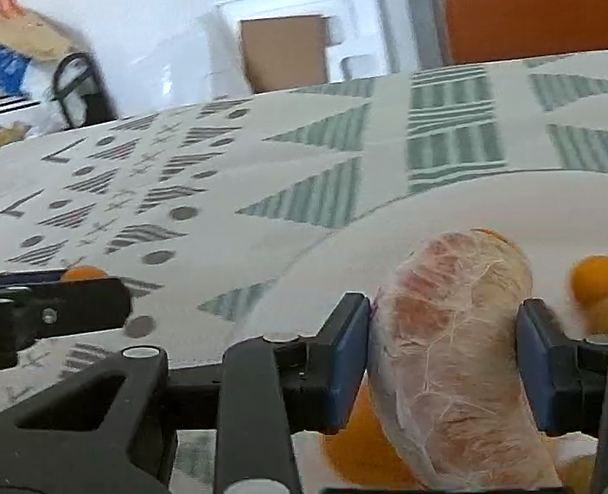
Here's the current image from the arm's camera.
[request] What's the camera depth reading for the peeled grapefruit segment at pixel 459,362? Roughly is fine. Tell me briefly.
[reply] 12 centimetres from the camera.
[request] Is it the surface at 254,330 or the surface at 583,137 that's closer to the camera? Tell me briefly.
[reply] Should be the surface at 254,330.
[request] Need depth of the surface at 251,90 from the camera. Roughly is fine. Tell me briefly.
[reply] 175 centimetres, roughly.
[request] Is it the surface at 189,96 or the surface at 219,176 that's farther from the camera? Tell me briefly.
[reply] Looks like the surface at 189,96.
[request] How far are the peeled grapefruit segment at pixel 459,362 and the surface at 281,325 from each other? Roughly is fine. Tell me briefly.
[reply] approx 14 centimetres
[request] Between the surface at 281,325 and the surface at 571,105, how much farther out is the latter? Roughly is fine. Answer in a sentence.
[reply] Depth difference is 12 centimetres.
